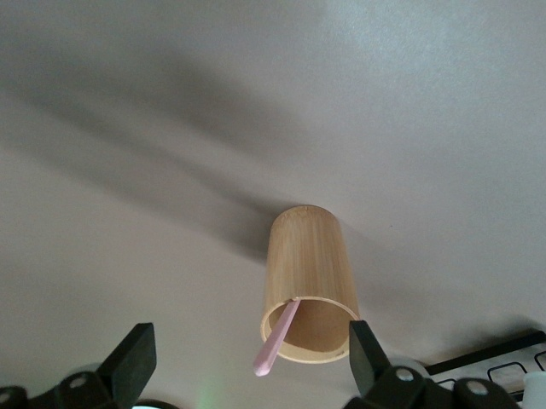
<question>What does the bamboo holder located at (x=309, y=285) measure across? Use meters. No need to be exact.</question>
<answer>0.07 m</answer>
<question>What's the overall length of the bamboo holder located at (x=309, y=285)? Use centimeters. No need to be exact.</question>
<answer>14 cm</answer>
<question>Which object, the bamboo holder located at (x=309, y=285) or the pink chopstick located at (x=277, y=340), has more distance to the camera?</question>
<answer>the bamboo holder</answer>
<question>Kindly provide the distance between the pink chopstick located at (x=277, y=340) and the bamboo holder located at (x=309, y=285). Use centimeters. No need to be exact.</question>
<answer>6 cm</answer>
